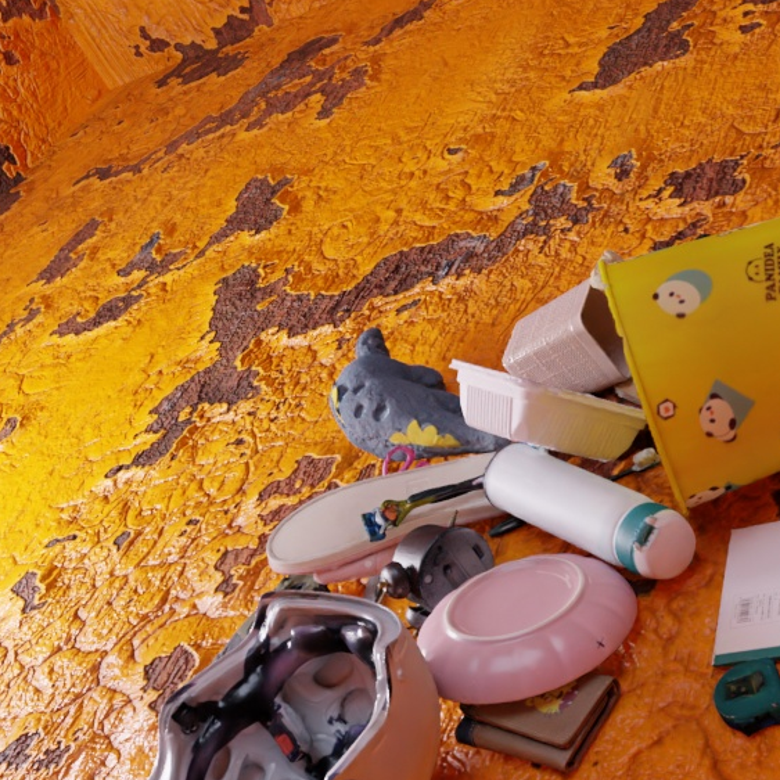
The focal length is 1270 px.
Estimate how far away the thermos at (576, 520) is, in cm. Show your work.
Opposite edges: (489, 463), (691, 560)
Real size across the line of sight ≈ 19.6 cm
Size in the image = sqrt((691 - 489)^2 + (560 - 463)^2) = 224 px
Depth = focal length * real size / size in the image = 1270 * 19.6 / 224 = 111.1 cm
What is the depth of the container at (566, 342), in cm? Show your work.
Opposite edges: (503, 366), (615, 327)
Real size across the line of sight ≈ 12.4 cm
Size in the image = sqrt((615 - 503)^2 + (366 - 327)^2) = 119 px
Depth = focal length * real size / size in the image = 1270 * 12.4 / 119 = 132.3 cm
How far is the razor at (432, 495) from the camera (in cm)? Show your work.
Opposite edges: (367, 534), (479, 476)
Real size across the line of sight ≈ 12.0 cm
Size in the image = sqrt((479 - 367)^2 + (534 - 476)^2) = 126 px
Depth = focal length * real size / size in the image = 1270 * 12.0 / 126 = 121.0 cm
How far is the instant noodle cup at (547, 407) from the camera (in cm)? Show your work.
Opposite edges: (451, 367), (646, 419)
Real size across the line of sight ≈ 19.1 cm
Size in the image = sqrt((646 - 451)^2 + (419 - 367)^2) = 202 px
Depth = focal length * real size / size in the image = 1270 * 19.1 / 202 = 120.1 cm
